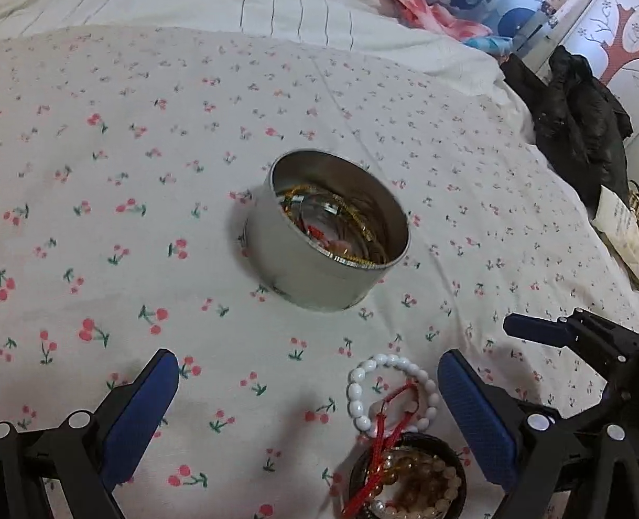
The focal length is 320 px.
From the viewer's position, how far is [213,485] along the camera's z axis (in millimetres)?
117

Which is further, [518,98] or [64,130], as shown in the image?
[518,98]

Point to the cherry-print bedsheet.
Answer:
(46, 183)

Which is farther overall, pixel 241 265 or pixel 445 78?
pixel 445 78

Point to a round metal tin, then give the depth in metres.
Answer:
(309, 283), 0.177 metres

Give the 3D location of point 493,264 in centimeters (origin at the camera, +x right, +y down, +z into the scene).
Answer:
(17.8, 0.5, 29.7)

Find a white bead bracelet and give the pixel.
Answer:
(354, 396)

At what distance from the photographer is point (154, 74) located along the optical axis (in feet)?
0.806

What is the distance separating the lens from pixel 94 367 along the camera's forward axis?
0.123m

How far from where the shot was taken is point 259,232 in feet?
0.598

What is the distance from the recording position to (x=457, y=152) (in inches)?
15.78

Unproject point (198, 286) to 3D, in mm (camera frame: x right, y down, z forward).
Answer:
(-65, 15, 167)

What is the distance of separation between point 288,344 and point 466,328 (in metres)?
0.153

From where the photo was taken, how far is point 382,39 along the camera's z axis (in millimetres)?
560

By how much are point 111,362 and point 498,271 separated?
33.6 cm

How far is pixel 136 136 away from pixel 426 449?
29.2cm

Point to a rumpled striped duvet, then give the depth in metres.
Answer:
[256,0], 0.426 metres

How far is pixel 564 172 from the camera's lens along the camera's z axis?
0.660m

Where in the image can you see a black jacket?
(581, 126)

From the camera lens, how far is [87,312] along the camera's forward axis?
132mm

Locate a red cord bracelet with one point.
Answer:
(385, 427)

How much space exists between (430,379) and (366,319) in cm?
6.4

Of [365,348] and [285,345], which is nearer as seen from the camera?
[285,345]
